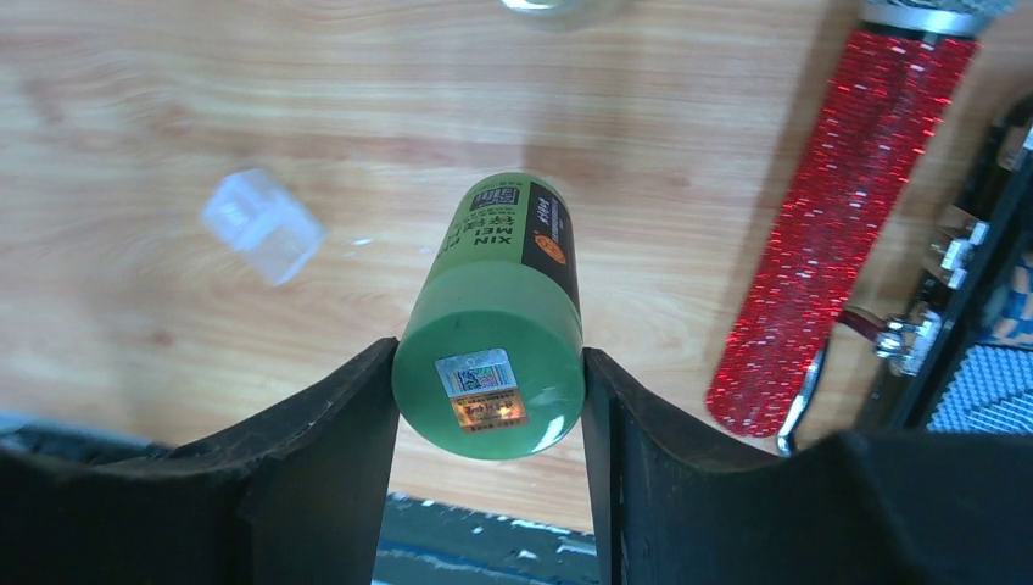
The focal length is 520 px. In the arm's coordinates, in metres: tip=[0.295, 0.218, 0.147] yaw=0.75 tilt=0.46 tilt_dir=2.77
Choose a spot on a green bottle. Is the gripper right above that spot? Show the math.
Green bottle: pixel (489, 371)
Spot straight below the gripper: (490, 352)
Error right in the picture ≈ 0.005 m
Error up in the picture ≈ 0.009 m (measured in the arm's xy plane; from this camera angle, the point appears below the landing spot)
Picture right, in the arm's axes = (cos(yaw), sin(yaw)) = (cos(0.75), sin(0.75)) = (0.732, 0.682)
Picture up, in the arm's axes = (-sin(yaw), cos(yaw)) = (-0.682, 0.732)
Move = error right × picture right + error up × picture up = 0.005 × (0.732, 0.682) + 0.009 × (-0.682, 0.732) = (-0.002, 0.010) m
New position = tip + move = (0.295, 0.218) + (-0.002, 0.010) = (0.293, 0.228) m
Length of the move = √((-0.002)² + 0.010²) = 0.010 m
Lined up (within 0.02 m)? 0.010 < 0.02, so yes
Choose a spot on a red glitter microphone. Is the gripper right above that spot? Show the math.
Red glitter microphone: pixel (913, 45)
Spot straight below the gripper: (490, 352)
Error right in the picture ≈ 0.123 m
Error up in the picture ≈ 0.076 m
Picture right, in the arm's axes = (cos(yaw), sin(yaw)) = (cos(0.75), sin(0.75)) = (0.732, 0.682)
Picture up, in the arm's axes = (-sin(yaw), cos(yaw)) = (-0.682, 0.732)
Move = error right × picture right + error up × picture up = 0.123 × (0.732, 0.682) + 0.076 × (-0.682, 0.732) = (0.038, 0.140) m
New position = tip + move = (0.295, 0.218) + (0.038, 0.140) = (0.333, 0.358) m
Length of the move = √(0.038² + 0.140²) = 0.145 m
Lined up (within 0.02 m)? 0.145 ≥ 0.02, so no
